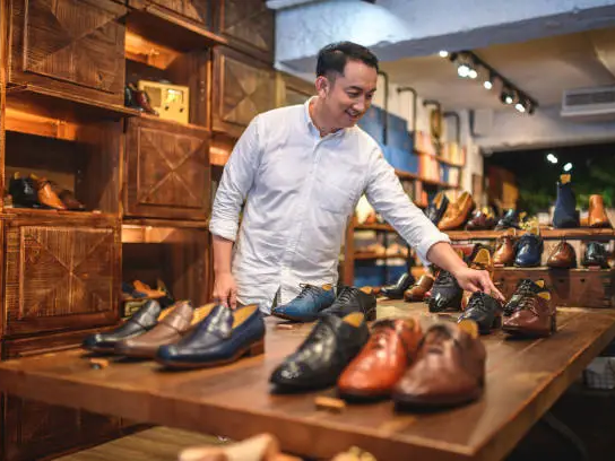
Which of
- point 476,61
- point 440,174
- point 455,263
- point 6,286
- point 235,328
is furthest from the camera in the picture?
point 440,174

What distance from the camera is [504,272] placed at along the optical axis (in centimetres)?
360

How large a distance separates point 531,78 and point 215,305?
7.38 m

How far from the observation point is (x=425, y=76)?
25.6 feet

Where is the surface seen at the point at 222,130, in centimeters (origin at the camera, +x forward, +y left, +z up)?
(457, 61, 71)

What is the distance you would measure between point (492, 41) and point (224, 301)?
341 centimetres

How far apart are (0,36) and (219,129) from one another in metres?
1.69

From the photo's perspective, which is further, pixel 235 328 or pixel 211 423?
pixel 235 328

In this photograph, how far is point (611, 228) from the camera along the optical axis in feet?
11.8

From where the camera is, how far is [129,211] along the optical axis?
12.7 feet

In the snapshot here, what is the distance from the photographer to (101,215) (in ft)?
12.0

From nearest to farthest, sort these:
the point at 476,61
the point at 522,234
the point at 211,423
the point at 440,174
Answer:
the point at 211,423 → the point at 522,234 → the point at 476,61 → the point at 440,174

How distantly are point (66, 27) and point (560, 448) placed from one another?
3186 mm

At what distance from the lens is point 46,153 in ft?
12.9

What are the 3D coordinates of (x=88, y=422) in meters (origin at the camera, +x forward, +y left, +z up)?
(3.65, 1.24, -1.09)

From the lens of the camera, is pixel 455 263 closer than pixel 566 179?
Yes

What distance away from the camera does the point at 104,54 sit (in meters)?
3.66

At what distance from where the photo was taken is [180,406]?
115cm

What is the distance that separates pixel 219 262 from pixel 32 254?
4.30 ft

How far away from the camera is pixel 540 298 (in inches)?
77.3

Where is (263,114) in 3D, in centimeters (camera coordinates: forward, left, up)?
(273, 18, 49)

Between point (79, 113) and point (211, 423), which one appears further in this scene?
point (79, 113)

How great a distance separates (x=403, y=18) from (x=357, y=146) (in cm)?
243
